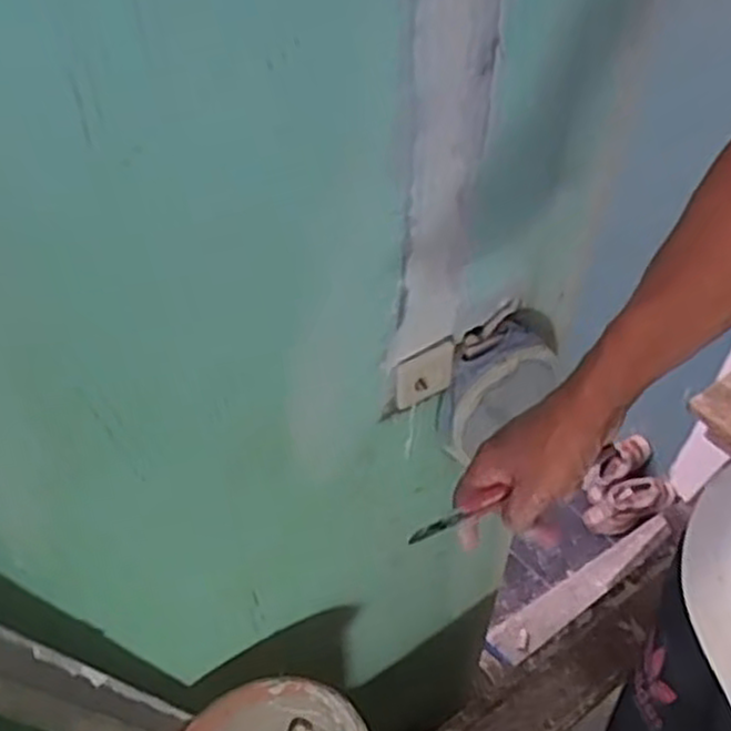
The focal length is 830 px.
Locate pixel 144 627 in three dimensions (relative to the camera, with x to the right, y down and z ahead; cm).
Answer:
(-27.8, 33.1, 103.1)

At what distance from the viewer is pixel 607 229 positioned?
3.595ft

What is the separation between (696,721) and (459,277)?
0.556 meters

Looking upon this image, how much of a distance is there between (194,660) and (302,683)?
0.515 feet

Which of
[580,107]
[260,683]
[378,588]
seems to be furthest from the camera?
[378,588]

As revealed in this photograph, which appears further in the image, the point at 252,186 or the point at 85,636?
the point at 85,636

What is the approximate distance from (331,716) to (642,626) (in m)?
0.622

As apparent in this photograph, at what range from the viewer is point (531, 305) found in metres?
1.112

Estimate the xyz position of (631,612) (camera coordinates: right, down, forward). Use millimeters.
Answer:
(474, 440, 1432)

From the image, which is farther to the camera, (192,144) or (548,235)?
(548,235)

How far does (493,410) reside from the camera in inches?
41.39

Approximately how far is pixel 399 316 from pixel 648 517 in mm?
1883

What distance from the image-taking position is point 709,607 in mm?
495

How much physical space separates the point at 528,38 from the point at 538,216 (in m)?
0.230

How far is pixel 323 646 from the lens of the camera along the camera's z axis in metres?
1.336

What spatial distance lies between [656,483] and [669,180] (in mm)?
1645

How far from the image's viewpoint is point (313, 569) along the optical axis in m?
1.194

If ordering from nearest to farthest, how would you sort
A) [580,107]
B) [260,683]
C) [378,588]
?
[580,107] → [260,683] → [378,588]

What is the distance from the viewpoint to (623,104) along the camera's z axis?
3.169 ft

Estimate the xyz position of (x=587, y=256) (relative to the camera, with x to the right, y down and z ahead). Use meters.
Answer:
(0.293, -0.141, 1.105)

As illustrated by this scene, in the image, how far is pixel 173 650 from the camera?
1103 millimetres

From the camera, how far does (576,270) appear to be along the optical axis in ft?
3.653

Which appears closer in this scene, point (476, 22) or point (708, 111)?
point (476, 22)
